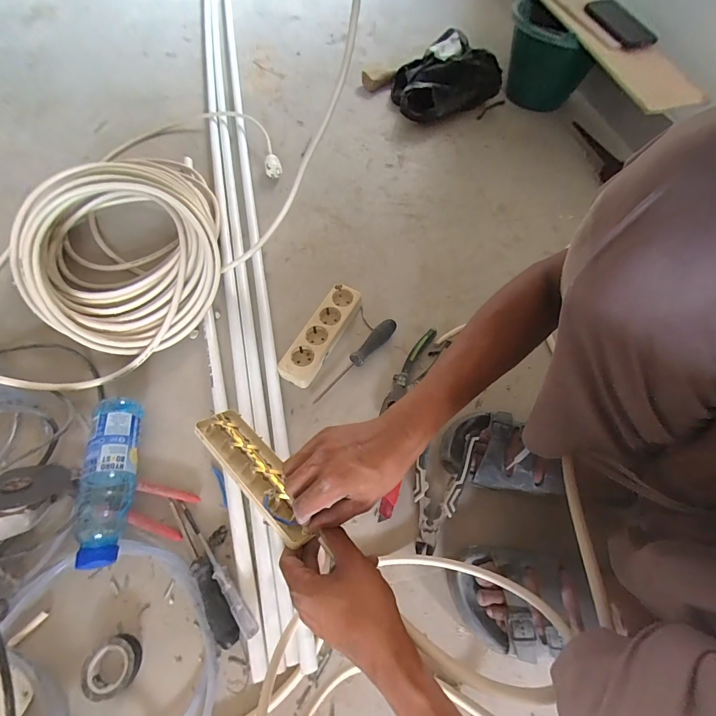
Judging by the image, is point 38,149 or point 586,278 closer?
point 586,278

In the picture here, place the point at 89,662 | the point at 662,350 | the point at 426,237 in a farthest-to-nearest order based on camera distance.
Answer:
the point at 426,237, the point at 89,662, the point at 662,350

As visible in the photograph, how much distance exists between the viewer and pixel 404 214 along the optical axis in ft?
2.491

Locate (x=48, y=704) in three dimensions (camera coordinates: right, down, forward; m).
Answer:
(-0.350, 0.391, 0.389)

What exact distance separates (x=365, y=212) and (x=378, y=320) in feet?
0.912

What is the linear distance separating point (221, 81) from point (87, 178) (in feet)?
1.825

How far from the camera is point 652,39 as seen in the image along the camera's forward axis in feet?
2.493

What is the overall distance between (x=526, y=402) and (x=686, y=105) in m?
0.721

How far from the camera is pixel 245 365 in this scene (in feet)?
1.906

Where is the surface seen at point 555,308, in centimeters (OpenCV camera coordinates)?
(22.1, -5.6, 38.5)

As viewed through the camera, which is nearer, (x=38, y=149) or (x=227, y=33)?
(x=38, y=149)

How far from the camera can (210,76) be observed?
896 mm

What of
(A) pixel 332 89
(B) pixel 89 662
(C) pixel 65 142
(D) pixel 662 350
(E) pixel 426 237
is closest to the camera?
(D) pixel 662 350

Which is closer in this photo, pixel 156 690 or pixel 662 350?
pixel 662 350

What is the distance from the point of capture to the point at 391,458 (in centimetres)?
31.9

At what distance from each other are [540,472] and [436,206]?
58.8 centimetres

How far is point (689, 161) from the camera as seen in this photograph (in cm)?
13.8

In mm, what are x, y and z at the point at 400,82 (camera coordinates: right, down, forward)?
(111, -728, 909)

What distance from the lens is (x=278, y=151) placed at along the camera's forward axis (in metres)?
0.847

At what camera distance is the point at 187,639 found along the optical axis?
0.423 meters

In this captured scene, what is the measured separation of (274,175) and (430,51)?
22.04 inches

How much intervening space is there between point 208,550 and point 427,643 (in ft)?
1.000

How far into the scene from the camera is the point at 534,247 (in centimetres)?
75.1
